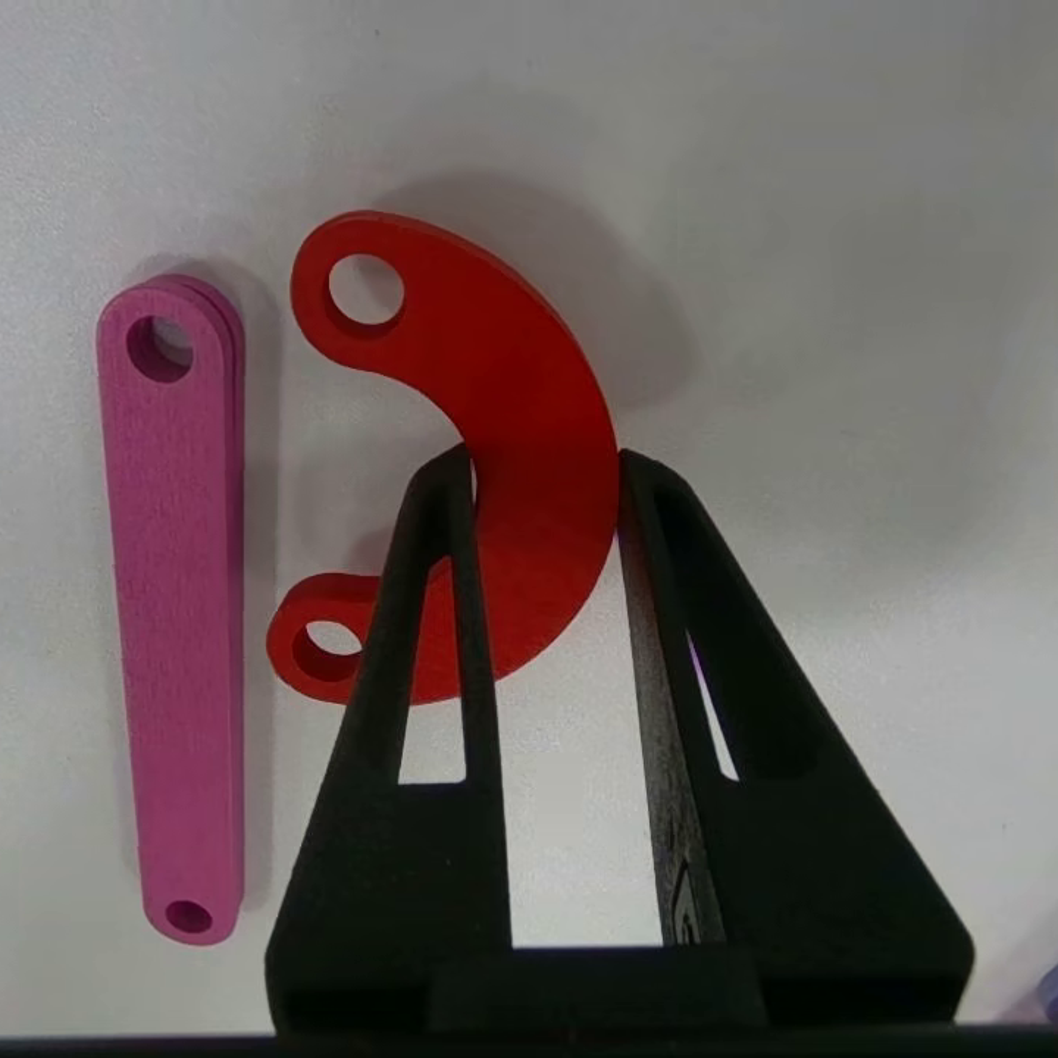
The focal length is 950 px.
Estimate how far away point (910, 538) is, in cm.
13.5
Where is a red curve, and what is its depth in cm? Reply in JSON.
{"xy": [503, 443], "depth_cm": 12.1}
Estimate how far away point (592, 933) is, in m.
0.179
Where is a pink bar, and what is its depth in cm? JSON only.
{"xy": [180, 587], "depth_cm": 14.4}
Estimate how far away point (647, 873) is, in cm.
17.1
